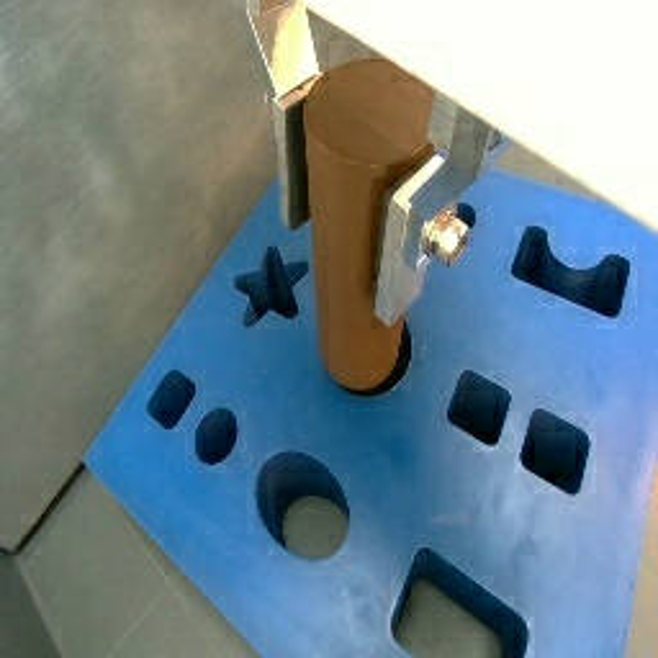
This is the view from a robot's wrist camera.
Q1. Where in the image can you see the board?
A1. column 230, row 386

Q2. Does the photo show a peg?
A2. yes

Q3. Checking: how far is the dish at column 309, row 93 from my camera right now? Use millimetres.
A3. dish not visible

